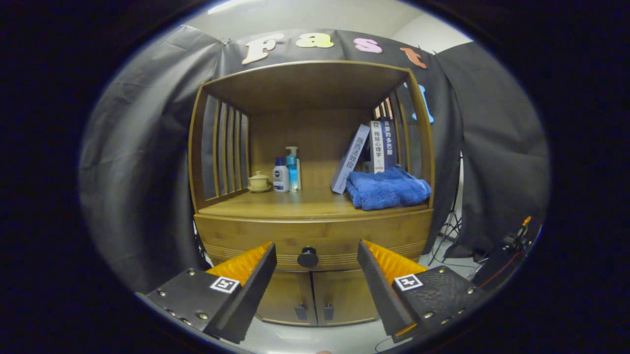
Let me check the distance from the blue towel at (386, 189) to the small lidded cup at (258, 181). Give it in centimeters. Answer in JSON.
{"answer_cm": 42.8}

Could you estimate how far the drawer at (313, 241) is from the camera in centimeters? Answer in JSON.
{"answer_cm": 28.9}

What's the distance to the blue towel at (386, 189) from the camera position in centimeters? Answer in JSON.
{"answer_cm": 28.8}

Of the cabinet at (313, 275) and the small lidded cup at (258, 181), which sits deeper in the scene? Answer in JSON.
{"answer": "small lidded cup"}

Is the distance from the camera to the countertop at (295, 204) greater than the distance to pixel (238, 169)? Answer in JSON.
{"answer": false}

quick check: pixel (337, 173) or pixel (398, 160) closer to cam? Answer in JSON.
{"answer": "pixel (398, 160)"}

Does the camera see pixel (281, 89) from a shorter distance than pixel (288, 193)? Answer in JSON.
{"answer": true}

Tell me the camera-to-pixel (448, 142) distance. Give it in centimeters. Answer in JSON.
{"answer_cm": 70.1}

